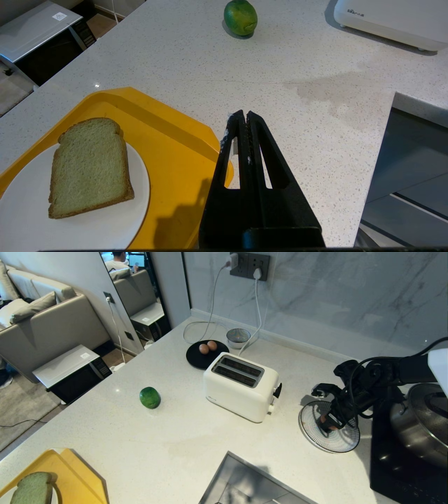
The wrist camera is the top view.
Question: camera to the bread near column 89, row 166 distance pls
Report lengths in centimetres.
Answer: The bread near column 89, row 166 appears at a camera distance of 32.8 cm.

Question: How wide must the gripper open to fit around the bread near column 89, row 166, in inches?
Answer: The span of the bread near column 89, row 166 from edge to edge is 4.3 in.

